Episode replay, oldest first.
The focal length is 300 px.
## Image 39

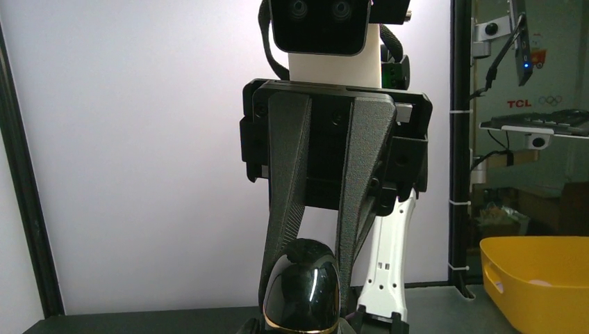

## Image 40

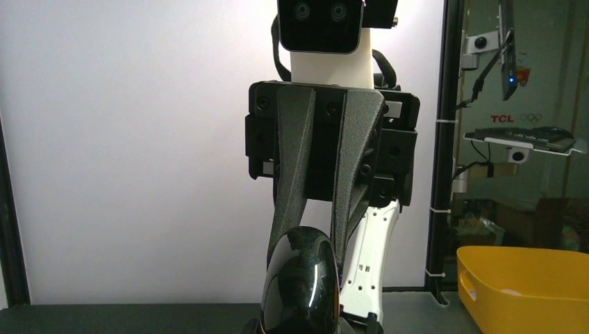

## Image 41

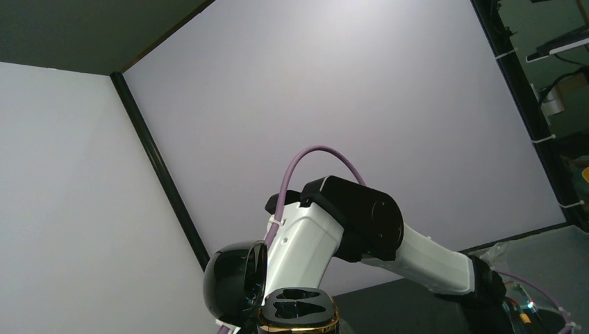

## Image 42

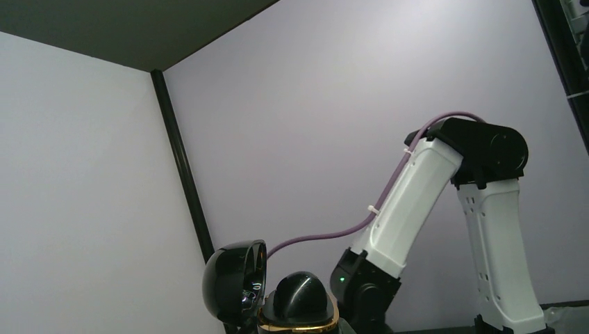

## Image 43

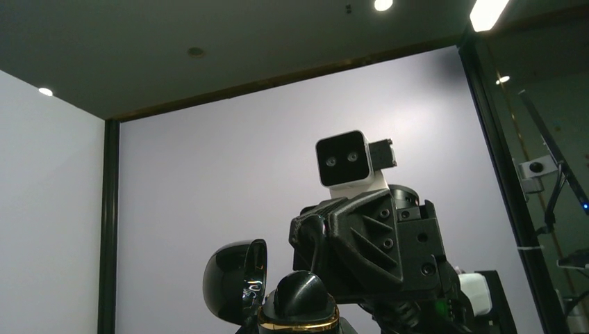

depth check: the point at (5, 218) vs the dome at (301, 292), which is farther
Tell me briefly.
That's the point at (5, 218).
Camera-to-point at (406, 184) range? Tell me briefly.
Depth: 718 mm.
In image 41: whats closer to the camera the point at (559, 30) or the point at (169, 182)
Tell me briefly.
Going with the point at (559, 30).
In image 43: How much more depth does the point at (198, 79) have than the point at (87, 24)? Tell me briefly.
The point at (198, 79) is farther by 780 mm.
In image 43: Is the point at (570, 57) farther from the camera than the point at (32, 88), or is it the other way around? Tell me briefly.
The more distant is the point at (570, 57).
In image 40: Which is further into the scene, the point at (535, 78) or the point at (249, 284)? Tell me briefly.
The point at (535, 78) is more distant.
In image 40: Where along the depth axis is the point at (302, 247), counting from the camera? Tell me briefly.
Close to 92 mm.
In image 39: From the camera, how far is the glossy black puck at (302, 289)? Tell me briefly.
80 mm from the camera.
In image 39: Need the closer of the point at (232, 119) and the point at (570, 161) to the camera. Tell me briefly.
The point at (232, 119).
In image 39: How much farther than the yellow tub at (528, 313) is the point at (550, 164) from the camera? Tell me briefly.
About 1940 mm further away.
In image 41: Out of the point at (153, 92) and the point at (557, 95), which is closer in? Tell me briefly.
The point at (557, 95) is nearer the lens.
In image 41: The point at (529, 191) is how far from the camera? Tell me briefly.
700 mm.
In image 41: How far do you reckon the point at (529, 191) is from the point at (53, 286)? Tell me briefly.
Estimated: 1086 mm.
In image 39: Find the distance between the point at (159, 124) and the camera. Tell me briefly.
Roughly 694 mm.
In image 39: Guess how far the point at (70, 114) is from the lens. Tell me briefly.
Maybe 696 mm.
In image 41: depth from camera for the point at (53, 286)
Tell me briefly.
About 641 mm from the camera.
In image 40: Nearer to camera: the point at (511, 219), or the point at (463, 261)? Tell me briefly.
The point at (463, 261) is nearer.
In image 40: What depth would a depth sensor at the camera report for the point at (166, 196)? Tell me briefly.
It's about 697 mm away.
